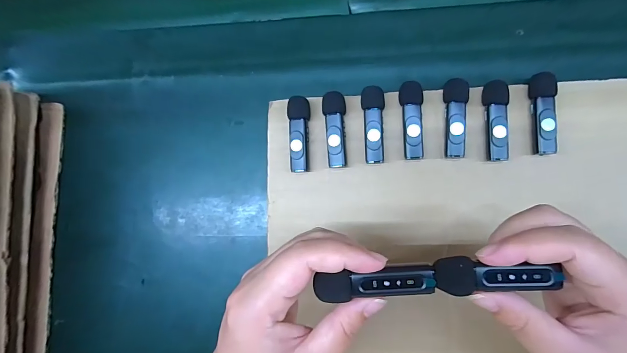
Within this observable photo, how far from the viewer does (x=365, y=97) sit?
0.893ft

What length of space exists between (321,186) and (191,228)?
0.125 meters

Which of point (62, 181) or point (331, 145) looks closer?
point (331, 145)

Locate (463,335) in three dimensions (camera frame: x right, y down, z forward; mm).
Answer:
(127, 134, 272)

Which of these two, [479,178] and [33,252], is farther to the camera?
[33,252]

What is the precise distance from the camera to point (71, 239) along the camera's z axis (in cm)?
32.4

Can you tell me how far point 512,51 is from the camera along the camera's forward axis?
0.271m

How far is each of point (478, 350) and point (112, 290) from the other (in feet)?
1.058

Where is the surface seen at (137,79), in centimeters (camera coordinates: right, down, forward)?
(-16.9, -9.4, 32.9)

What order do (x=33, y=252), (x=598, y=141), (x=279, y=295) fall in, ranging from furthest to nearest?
(x=33, y=252) > (x=598, y=141) > (x=279, y=295)

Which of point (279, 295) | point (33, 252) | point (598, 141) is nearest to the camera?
point (279, 295)

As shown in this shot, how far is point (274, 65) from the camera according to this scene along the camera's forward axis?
315mm

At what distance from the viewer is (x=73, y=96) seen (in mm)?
335

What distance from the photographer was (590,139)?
24.7cm

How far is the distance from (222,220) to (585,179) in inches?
11.94

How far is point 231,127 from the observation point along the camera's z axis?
30.9 cm

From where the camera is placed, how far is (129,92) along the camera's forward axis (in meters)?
0.329

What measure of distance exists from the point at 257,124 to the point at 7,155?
0.673 feet

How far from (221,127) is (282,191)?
8.5 cm

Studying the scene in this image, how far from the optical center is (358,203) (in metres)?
0.279

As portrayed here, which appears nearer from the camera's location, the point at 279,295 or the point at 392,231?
the point at 279,295

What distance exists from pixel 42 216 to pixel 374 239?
303mm

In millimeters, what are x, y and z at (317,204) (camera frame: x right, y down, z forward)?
(4, 24, 287)
